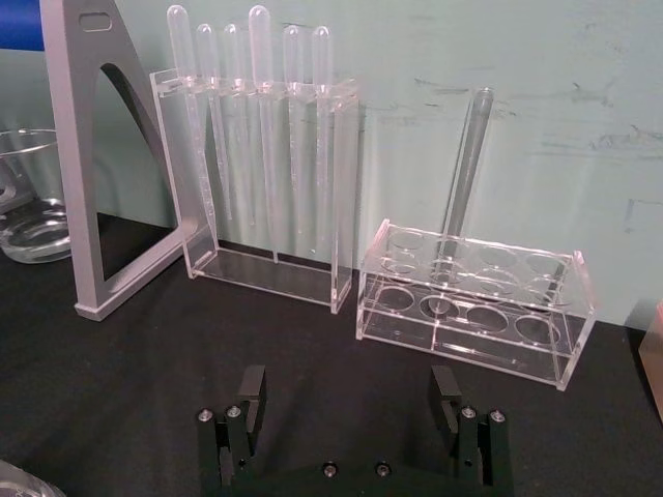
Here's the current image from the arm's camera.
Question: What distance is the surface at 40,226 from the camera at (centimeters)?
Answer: Estimated at 41.3 cm.

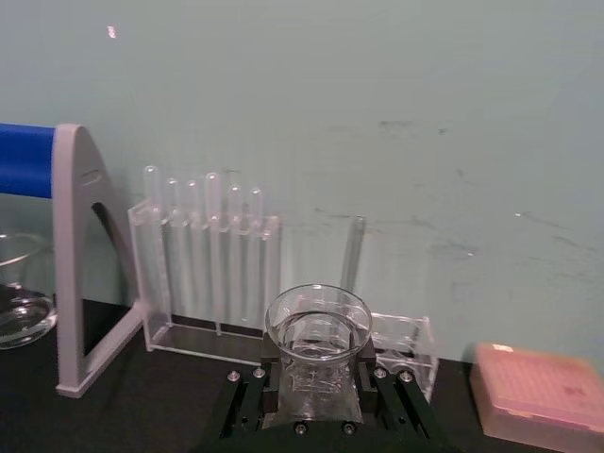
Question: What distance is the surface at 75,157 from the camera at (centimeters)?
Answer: Estimated at 34.7 cm.

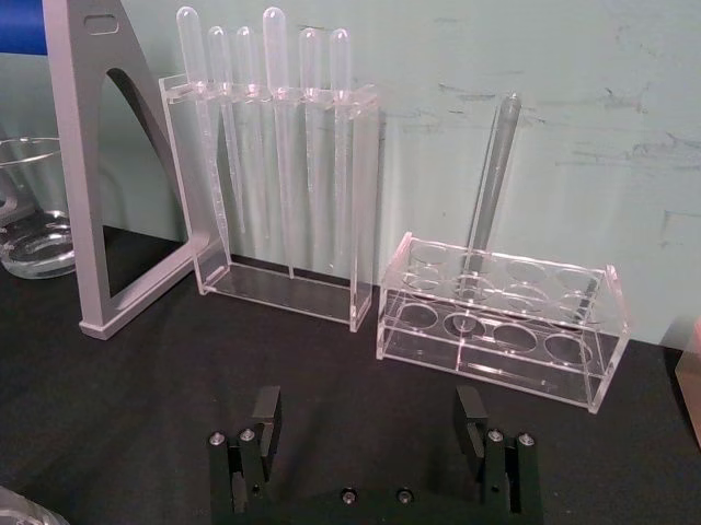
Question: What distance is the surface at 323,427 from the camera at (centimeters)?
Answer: Estimated at 27.4 cm.

